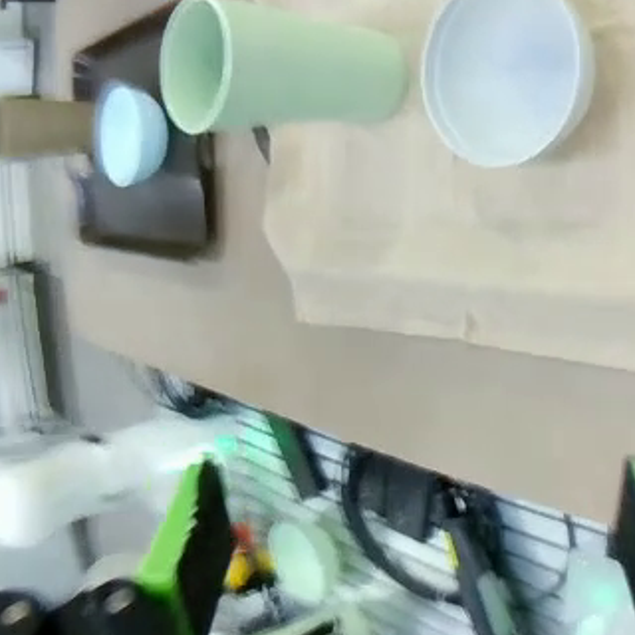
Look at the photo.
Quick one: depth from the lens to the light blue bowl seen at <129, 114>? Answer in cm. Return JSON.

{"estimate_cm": 74}

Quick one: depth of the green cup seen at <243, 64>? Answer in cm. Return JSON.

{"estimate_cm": 40}

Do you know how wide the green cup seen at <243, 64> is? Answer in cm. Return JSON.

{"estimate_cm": 7}

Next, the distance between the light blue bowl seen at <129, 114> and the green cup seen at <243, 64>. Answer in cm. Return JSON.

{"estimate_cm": 40}

